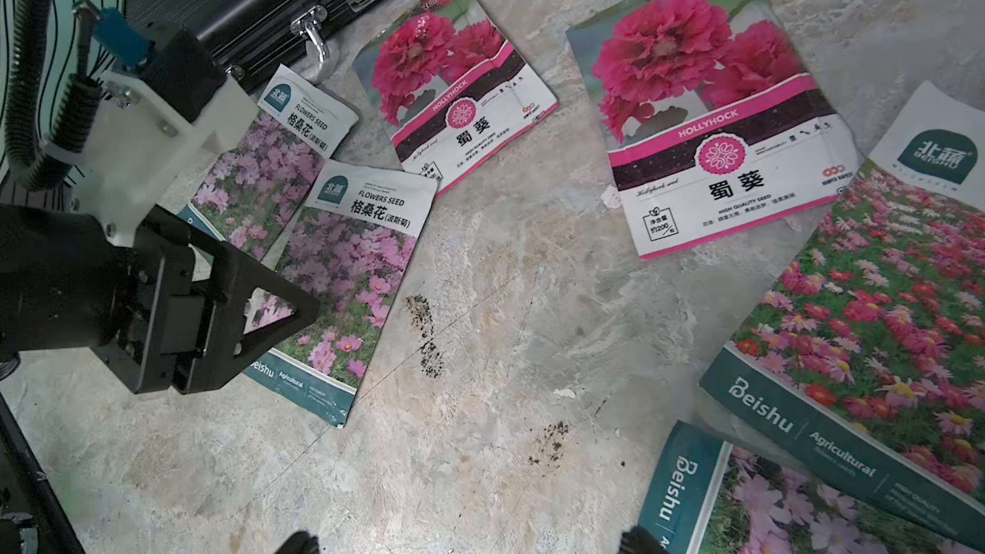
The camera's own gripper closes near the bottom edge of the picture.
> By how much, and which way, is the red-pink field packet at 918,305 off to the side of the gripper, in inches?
Right 7.9in
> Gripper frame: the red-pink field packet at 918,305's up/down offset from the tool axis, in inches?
Up 0.3in
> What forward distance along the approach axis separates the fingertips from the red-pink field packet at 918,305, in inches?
About 4.1in
